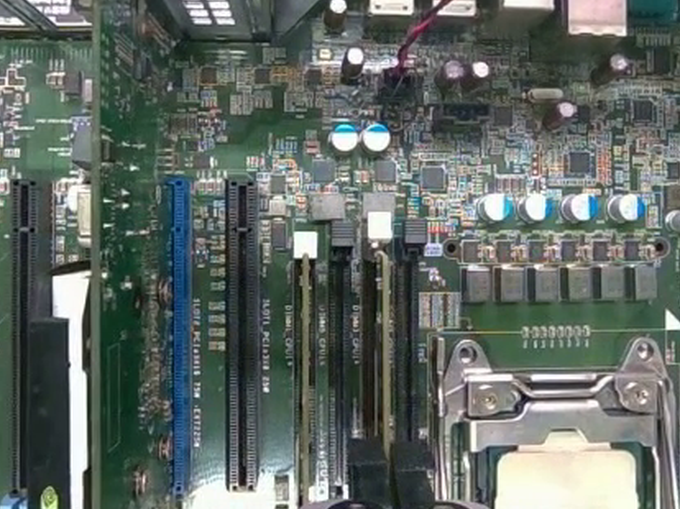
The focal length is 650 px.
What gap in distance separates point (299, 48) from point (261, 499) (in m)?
0.136

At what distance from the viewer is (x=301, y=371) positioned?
0.190 m

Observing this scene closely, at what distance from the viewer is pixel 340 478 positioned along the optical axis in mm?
194

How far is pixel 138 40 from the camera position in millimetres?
147

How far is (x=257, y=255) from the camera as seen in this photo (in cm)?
19.3

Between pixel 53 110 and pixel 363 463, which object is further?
pixel 53 110

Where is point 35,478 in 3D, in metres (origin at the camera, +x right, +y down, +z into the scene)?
(-0.058, 0.043, 0.126)

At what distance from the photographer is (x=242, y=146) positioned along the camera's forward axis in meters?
0.195

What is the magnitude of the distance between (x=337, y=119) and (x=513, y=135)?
0.179 ft

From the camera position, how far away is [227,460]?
0.637 ft

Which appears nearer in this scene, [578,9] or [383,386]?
[578,9]

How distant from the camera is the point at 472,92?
19.8cm

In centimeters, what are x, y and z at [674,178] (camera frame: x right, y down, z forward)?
(10.5, -2.4, 20.2)

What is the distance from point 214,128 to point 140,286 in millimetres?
63

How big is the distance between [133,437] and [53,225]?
0.077 m

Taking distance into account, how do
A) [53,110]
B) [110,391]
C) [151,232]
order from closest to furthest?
[110,391] → [151,232] → [53,110]

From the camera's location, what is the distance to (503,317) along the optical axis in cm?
20.1

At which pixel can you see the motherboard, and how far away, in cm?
(562, 145), 20.0 cm
